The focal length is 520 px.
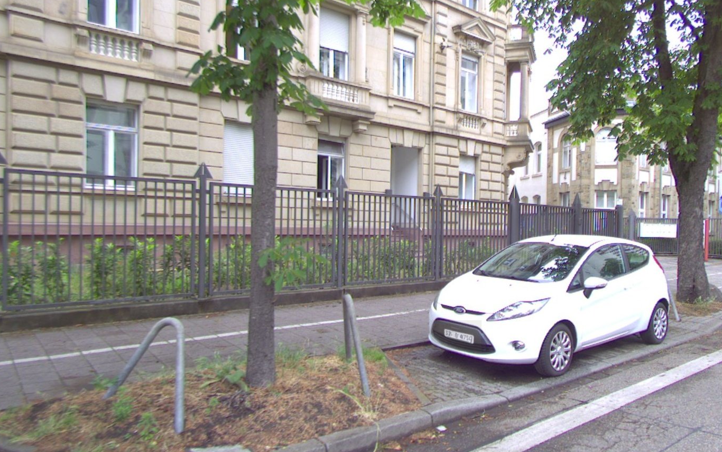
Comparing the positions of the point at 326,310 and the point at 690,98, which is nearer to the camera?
the point at 326,310

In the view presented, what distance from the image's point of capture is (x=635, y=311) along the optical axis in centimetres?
647

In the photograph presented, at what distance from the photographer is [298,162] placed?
1593 centimetres

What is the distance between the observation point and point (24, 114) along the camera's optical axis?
38.7 feet

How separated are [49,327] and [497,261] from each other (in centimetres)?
576

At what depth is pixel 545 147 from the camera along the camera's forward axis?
3413 cm

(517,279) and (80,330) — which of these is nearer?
(517,279)

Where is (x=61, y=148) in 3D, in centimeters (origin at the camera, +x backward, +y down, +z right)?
(-1220, -165, -660)

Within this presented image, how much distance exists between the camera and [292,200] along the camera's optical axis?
51.9 ft

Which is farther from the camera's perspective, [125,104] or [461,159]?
[461,159]

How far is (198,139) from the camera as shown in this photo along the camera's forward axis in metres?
14.1

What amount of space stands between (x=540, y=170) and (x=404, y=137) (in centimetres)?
2012

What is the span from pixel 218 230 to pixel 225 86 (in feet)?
34.3

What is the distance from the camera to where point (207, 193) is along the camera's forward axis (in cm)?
1430

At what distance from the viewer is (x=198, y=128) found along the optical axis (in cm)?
1403

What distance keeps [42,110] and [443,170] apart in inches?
486

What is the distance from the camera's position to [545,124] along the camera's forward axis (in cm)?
3420

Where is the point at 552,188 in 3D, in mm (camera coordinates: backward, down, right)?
(-32986, -2333, 12331)

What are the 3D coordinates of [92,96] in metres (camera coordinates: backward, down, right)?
(-12.63, -2.86, -6.14)

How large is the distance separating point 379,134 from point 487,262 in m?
11.4

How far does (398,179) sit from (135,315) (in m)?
13.8

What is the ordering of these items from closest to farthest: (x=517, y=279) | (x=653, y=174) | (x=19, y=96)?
(x=517, y=279) → (x=19, y=96) → (x=653, y=174)

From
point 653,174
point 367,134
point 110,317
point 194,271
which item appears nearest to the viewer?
point 110,317
